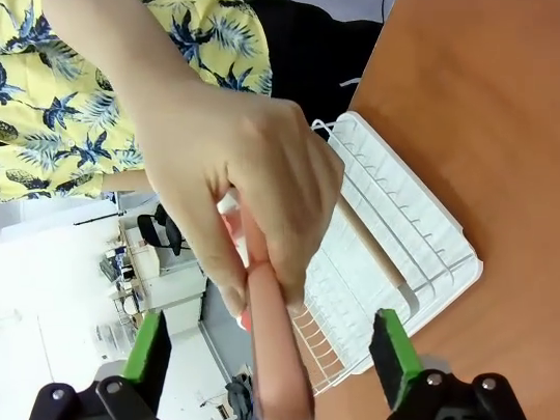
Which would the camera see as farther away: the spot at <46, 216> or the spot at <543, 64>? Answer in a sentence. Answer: The farther one is the spot at <46, 216>.
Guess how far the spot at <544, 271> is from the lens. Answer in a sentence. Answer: The depth is 34.3 centimetres.
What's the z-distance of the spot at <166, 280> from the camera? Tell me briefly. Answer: Maybe 453.8 centimetres.
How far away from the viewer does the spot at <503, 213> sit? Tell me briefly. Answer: 38.1 centimetres.
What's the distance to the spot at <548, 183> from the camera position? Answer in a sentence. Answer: That's 32.4 centimetres.
